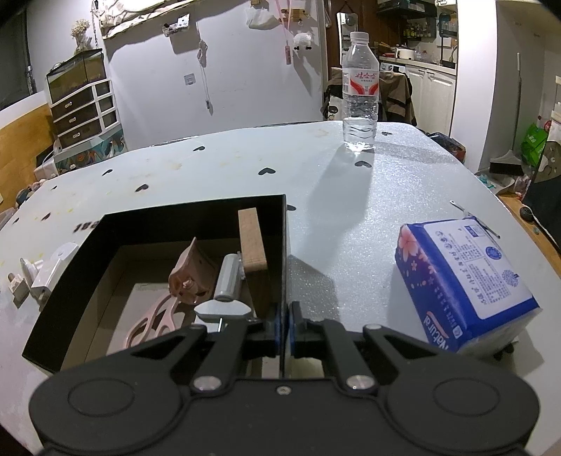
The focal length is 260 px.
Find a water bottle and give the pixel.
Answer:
(360,95)

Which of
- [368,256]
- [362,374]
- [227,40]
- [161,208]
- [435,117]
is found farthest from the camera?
[435,117]

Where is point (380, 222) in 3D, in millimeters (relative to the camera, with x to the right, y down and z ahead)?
(108, -24, 286)

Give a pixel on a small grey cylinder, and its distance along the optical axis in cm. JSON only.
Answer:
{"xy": [228, 277], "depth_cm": 20.6}

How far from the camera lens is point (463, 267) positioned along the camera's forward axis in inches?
6.14

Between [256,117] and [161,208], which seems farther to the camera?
[256,117]

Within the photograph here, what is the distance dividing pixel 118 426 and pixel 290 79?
1349mm

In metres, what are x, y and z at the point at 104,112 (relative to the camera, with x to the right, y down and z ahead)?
(-0.934, -0.670, 0.972)

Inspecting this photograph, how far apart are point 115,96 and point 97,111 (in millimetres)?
202

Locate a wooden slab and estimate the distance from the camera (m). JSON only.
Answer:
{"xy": [252, 242], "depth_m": 0.176}

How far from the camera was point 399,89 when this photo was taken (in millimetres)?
1011

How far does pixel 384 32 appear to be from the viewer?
2279mm

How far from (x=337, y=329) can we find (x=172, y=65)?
1.419 meters

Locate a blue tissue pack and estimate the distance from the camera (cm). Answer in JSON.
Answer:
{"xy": [463, 281], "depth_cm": 14.9}

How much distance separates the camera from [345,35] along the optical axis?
93.23 inches

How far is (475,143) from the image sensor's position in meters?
1.304

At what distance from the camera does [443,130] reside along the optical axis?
163.3cm

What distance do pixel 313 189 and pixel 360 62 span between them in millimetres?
244

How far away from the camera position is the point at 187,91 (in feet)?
3.601

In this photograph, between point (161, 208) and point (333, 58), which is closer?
point (161, 208)

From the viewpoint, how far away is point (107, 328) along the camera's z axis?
0.649 feet

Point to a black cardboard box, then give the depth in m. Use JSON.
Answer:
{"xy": [70, 316], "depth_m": 0.164}
